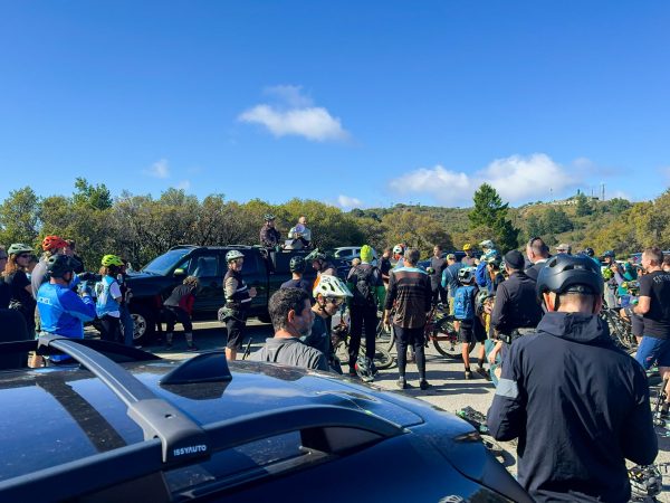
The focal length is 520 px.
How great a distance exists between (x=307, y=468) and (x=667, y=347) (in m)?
5.42

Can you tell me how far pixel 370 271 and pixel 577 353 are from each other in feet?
18.7

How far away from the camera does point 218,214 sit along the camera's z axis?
2734 cm

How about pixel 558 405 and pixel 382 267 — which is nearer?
pixel 558 405

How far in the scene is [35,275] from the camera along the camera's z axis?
22.5 ft

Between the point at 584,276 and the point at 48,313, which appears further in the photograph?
the point at 48,313

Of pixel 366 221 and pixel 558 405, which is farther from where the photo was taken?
pixel 366 221

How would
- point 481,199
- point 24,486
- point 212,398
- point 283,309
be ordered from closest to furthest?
point 24,486
point 212,398
point 283,309
point 481,199

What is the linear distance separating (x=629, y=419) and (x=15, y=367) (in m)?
3.31

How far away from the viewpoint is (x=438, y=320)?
934cm

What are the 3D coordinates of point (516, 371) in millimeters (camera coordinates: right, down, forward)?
(812, 537, 2346)

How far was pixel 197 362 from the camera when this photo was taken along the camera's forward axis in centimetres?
198

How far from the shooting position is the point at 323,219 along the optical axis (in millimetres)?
40250

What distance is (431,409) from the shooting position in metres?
2.22

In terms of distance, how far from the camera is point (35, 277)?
22.4 ft

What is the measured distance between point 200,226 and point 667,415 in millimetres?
23953

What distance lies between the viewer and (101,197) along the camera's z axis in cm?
4681

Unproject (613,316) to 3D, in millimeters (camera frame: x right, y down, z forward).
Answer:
(5132, 1203, 9656)

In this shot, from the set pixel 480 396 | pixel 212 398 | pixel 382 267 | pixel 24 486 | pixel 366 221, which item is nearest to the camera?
pixel 24 486

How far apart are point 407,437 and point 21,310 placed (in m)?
6.42

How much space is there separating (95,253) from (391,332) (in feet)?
57.3

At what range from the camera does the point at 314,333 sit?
4.38m

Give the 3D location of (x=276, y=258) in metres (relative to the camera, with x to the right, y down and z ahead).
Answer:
(-1.36, 0.17, 12.12)
